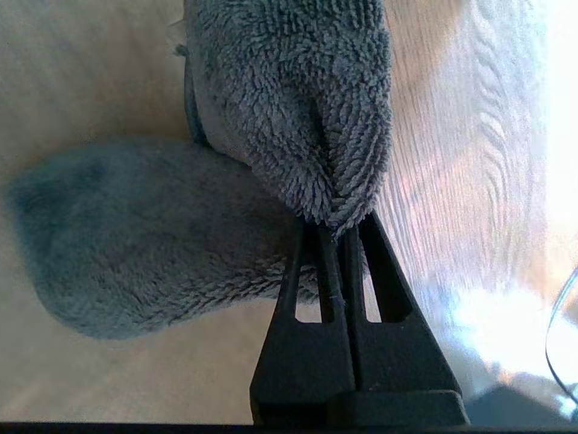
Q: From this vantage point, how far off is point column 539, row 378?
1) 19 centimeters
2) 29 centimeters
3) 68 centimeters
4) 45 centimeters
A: 3
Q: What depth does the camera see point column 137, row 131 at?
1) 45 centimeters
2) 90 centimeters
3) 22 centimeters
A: 3
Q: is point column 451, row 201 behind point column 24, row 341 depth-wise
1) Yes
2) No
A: 1
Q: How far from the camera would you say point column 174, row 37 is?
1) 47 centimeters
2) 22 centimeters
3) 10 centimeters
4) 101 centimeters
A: 2
